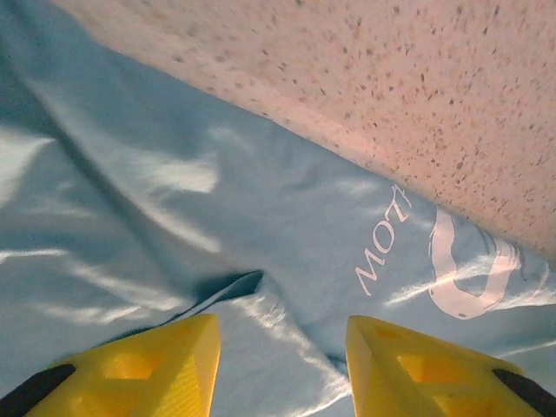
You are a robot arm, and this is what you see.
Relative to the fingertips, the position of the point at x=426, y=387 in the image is lower.
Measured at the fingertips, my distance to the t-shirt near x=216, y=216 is 0.06 metres.
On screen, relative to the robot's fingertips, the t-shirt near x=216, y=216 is higher.
